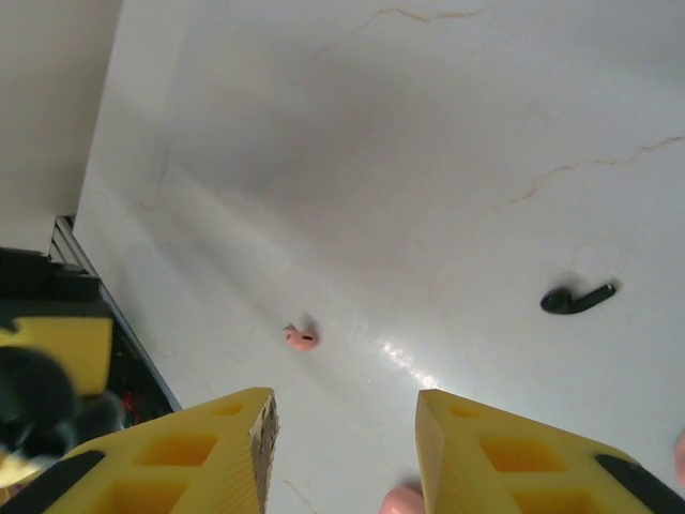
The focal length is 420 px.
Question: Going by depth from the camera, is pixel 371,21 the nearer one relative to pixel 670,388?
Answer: No

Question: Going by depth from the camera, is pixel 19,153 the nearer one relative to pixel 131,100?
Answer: No

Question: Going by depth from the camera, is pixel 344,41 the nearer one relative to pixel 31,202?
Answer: Yes

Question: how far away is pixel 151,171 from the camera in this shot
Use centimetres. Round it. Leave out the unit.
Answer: 47

